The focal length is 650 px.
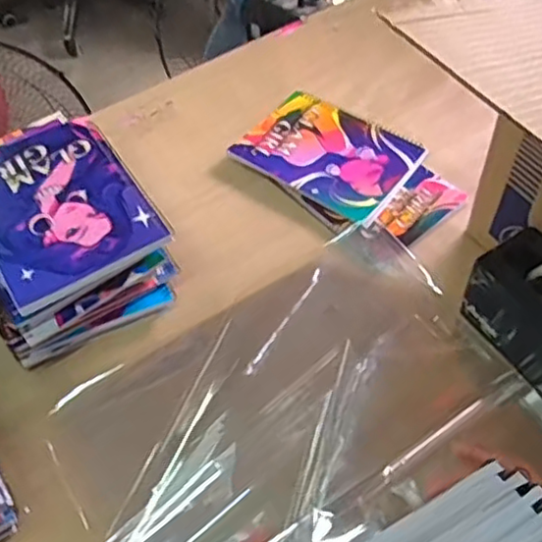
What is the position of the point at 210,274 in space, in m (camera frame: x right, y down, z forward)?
(-0.068, 0.004, 0.740)

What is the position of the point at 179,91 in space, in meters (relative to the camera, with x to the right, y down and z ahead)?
(-0.126, -0.246, 0.905)

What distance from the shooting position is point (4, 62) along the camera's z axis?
1021mm

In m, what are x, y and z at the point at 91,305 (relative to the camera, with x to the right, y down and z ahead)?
(-0.168, 0.033, 0.622)

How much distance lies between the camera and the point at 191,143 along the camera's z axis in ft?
2.79

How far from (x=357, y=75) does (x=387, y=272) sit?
32.7 centimetres

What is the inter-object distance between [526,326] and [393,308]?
14.7cm

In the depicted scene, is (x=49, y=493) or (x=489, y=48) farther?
(x=49, y=493)

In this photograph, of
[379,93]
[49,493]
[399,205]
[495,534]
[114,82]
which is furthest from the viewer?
[114,82]

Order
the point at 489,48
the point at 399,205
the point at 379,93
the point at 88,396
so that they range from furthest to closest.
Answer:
the point at 379,93 → the point at 399,205 → the point at 88,396 → the point at 489,48

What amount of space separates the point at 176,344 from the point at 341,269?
19.7cm

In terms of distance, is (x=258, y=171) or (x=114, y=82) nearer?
(x=258, y=171)

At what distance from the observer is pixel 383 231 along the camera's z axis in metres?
0.73

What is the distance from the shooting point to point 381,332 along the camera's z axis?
687mm

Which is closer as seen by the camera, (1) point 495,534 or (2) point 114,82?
(1) point 495,534

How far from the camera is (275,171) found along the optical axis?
807 mm

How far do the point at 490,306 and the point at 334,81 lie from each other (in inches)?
16.98

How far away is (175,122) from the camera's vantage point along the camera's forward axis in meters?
0.88

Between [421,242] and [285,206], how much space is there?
16.6 cm

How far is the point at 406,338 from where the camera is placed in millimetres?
681

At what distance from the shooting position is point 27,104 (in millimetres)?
1054

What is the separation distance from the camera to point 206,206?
0.79 meters

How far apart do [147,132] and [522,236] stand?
0.50 metres
